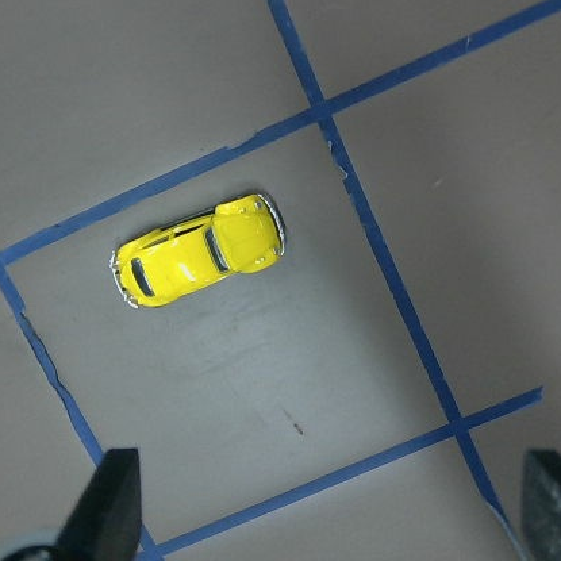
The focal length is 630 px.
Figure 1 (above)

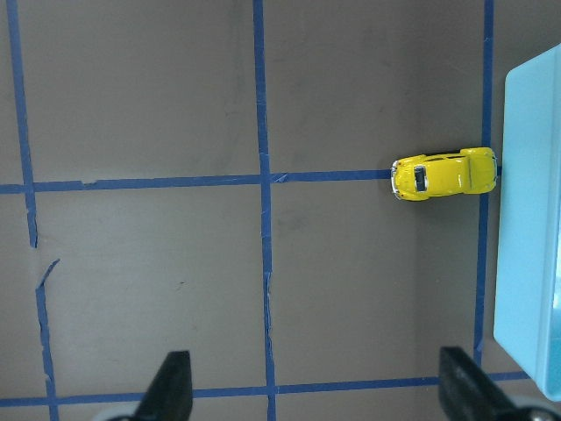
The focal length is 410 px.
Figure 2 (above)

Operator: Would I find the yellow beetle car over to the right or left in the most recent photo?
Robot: right
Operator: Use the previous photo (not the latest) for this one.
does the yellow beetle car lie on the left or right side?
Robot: left
